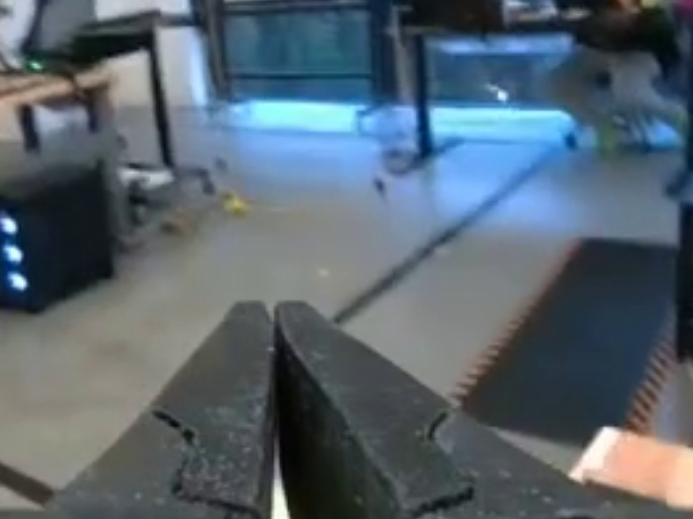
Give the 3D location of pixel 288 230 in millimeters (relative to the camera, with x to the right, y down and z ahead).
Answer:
(-278, -134, 3915)

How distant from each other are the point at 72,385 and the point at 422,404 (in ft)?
9.121

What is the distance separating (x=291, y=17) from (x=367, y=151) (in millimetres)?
902

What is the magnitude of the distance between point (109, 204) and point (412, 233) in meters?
1.310

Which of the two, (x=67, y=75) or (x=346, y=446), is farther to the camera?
(x=67, y=75)

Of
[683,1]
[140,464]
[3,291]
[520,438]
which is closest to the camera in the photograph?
[140,464]

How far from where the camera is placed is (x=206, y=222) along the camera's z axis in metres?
4.036

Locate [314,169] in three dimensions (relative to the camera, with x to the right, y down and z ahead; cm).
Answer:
(-19.0, -49.3, 470.9)

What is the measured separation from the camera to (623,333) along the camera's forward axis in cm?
292.4

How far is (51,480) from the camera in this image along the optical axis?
2.229 meters

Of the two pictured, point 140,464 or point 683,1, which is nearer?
point 140,464

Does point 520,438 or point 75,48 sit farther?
point 75,48

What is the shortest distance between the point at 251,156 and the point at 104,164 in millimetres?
1690

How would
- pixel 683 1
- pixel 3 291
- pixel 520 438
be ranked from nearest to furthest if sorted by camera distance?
1. pixel 520 438
2. pixel 3 291
3. pixel 683 1

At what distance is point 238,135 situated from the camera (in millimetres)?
5471

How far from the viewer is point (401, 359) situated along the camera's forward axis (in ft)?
9.186

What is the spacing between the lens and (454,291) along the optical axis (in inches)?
128.69

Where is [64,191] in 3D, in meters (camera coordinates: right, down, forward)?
(-1.110, -0.266, 3.221)

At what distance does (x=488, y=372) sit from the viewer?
2721mm

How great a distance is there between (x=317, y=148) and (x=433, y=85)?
2.459 feet

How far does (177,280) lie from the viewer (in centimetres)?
342.0

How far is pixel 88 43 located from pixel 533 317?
6.911ft

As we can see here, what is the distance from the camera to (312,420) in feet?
0.273
